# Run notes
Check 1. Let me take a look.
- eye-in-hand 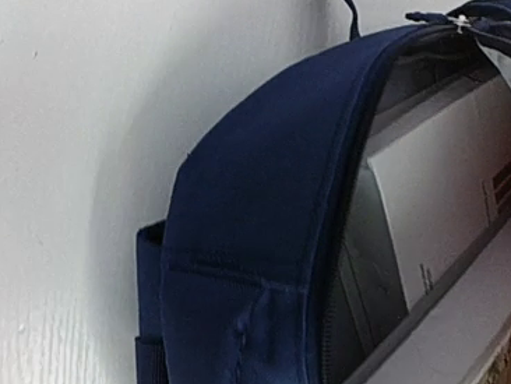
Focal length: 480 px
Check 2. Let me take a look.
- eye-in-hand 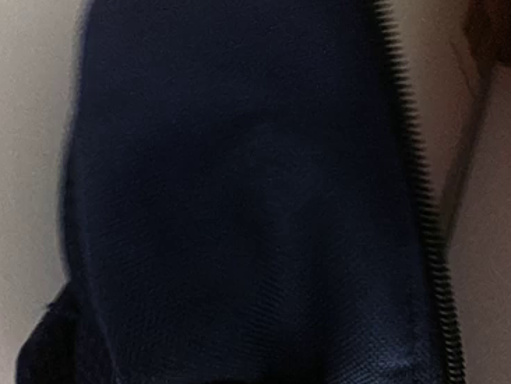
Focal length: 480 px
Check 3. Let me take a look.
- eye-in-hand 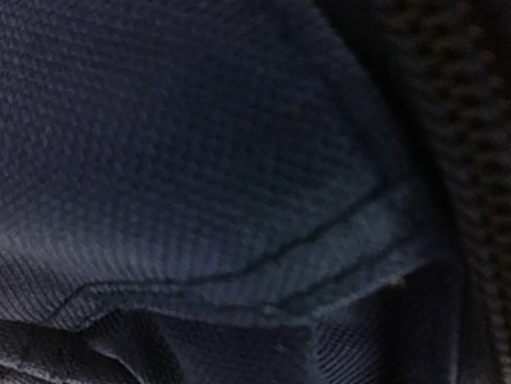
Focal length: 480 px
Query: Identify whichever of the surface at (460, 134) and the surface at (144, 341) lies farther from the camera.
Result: That would be the surface at (144, 341).
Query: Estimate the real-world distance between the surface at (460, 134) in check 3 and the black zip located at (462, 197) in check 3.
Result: I get 0.8 cm.
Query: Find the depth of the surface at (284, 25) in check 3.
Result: I'd say 5.5 cm.
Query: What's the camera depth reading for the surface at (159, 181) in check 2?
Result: The camera is 12.5 cm from the surface at (159, 181) in check 2.
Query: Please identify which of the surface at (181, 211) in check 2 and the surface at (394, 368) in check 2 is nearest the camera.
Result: The surface at (394, 368) in check 2 is nearer the lens.
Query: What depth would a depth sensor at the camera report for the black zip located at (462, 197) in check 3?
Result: The depth is 5.7 cm.
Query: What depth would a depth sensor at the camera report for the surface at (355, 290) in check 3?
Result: The camera is 6.3 cm from the surface at (355, 290) in check 3.
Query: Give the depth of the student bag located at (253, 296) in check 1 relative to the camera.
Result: 14.2 cm.
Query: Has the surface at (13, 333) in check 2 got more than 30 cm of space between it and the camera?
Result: No.
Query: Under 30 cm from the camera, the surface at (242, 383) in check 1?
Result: Yes.
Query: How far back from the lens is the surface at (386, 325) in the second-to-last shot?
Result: The surface at (386, 325) in the second-to-last shot sits about 10.1 cm away.
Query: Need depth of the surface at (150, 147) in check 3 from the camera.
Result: Approximately 6.3 cm.
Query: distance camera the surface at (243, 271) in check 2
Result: Somewhere near 11.6 cm.
